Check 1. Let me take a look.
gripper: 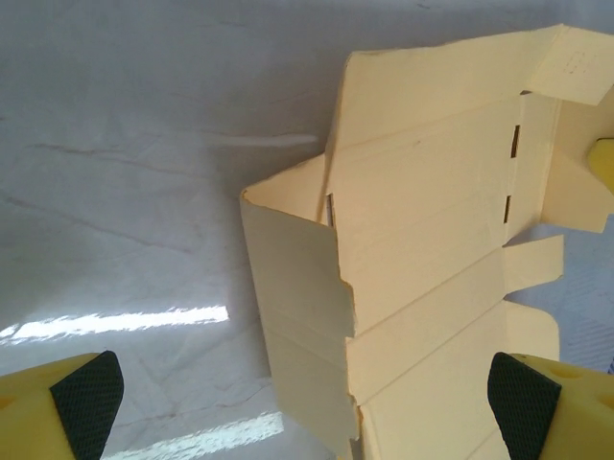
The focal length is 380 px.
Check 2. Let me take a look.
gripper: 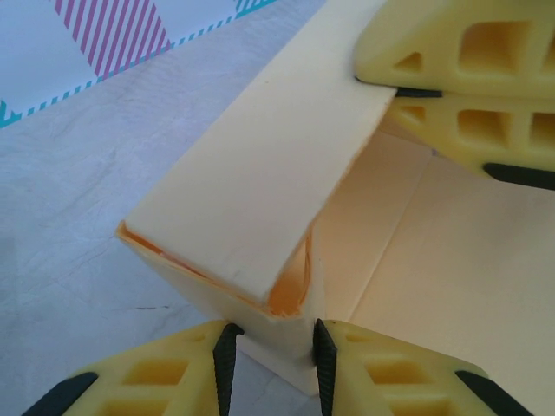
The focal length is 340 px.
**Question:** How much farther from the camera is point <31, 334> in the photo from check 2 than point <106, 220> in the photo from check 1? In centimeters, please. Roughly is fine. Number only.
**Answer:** 6

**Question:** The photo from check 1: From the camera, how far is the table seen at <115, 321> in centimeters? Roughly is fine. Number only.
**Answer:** 12

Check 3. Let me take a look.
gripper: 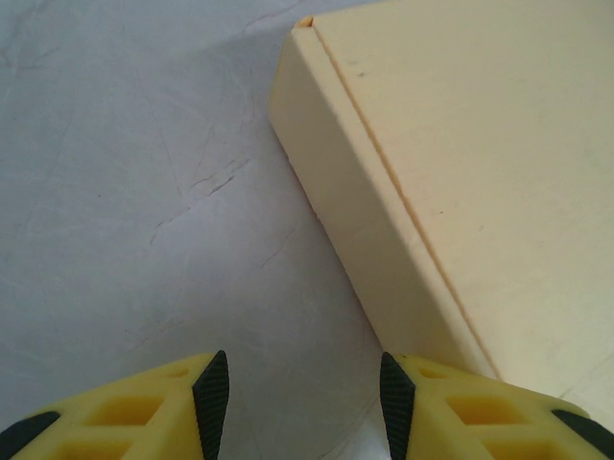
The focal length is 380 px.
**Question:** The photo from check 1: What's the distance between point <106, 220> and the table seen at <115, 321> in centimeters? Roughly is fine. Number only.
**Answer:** 3

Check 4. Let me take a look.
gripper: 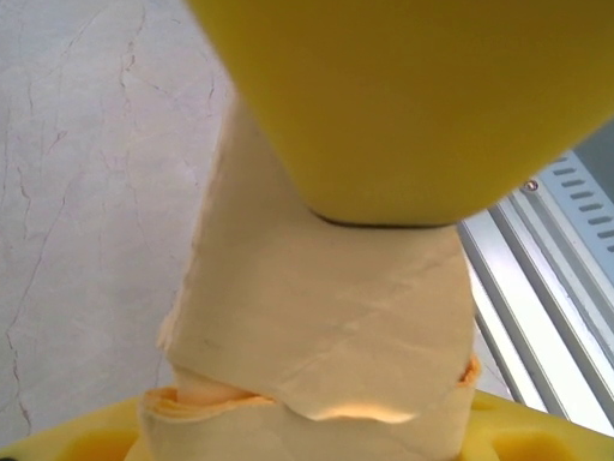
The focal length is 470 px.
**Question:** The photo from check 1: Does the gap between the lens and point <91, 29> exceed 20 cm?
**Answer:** no

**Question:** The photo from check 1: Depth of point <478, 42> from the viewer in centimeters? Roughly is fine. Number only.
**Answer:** 16

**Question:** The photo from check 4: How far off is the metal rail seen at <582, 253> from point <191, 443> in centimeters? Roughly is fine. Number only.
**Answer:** 30

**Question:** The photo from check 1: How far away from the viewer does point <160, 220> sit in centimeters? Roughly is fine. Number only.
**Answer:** 12

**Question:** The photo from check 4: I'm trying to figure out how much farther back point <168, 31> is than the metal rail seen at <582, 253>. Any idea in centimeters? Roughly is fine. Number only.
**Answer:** 11

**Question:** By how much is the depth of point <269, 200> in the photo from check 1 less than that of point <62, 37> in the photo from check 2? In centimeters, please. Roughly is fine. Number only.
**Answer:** 18

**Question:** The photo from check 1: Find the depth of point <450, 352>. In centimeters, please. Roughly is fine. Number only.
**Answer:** 24

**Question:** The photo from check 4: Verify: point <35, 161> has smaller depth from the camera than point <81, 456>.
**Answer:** no

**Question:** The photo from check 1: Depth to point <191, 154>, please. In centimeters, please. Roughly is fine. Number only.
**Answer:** 12

